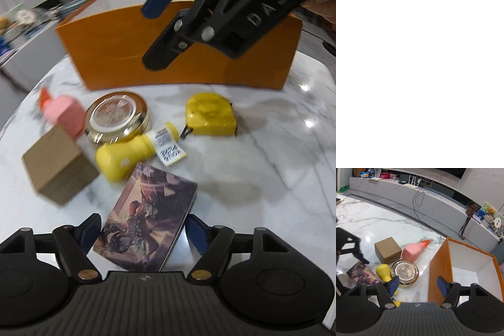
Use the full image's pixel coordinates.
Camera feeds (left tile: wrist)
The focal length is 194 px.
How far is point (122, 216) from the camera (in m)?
0.14
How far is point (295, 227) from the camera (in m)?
0.13
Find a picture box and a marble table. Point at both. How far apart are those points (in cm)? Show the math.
Picture box: at (147, 219), depth ~ 13.1 cm
Marble table: at (260, 180), depth ~ 15.4 cm
Difference in the image plane ~ 10.7 cm
Depth difference = 15.4 - 13.1 = 2.3 cm
Total distance = sqrt(difference in the image plane**2 + depth difference**2) = sqrt(10.7**2 + 2.3**2) = 10.9 cm
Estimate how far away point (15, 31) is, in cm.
77.7
